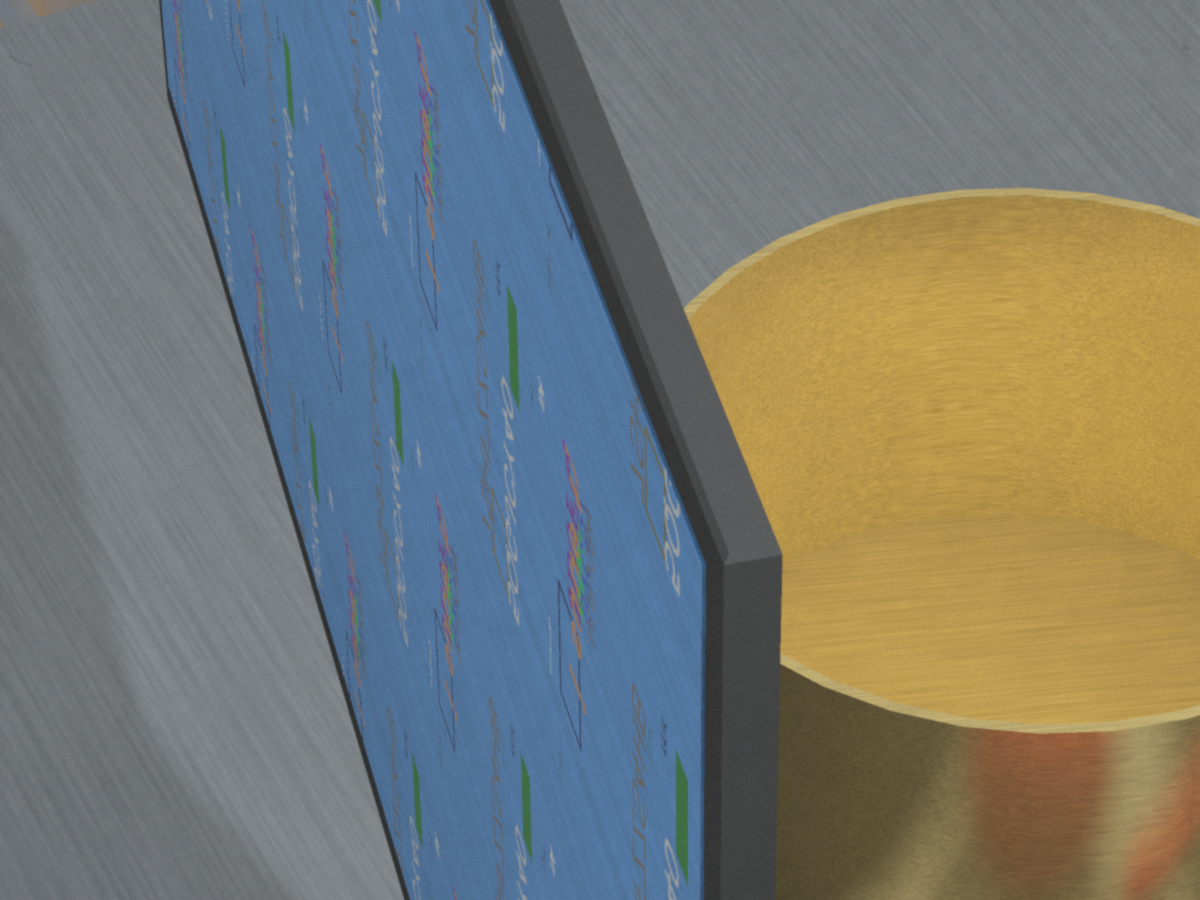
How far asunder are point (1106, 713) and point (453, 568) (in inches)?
17.21

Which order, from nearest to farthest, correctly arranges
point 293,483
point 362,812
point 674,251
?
point 293,483
point 362,812
point 674,251

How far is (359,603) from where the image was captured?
3.369ft

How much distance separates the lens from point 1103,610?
131.1cm

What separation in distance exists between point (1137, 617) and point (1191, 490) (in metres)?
0.04

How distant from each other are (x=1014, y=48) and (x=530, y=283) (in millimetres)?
781

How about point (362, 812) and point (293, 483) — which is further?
point (362, 812)

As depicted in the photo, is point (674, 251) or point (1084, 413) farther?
point (674, 251)

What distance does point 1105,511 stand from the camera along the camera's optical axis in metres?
1.33

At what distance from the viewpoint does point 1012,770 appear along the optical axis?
113.2 centimetres

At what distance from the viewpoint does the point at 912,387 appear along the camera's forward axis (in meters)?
1.31

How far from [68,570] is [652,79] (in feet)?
0.89

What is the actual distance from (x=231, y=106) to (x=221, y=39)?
0.01 metres

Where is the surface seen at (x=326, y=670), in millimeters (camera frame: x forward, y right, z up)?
(1306, -74, -59)

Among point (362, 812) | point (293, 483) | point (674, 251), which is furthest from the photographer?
point (674, 251)

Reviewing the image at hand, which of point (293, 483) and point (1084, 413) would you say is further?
point (1084, 413)

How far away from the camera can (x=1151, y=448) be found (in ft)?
4.30

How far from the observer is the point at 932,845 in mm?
1156

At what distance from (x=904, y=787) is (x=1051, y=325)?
0.637 ft

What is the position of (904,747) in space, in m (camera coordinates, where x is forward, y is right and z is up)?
(1.135, 0.071, -0.070)

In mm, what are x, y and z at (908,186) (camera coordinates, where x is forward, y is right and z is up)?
(1456, 93, 79)

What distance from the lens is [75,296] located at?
1422 mm

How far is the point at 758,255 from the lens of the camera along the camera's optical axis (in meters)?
1.25
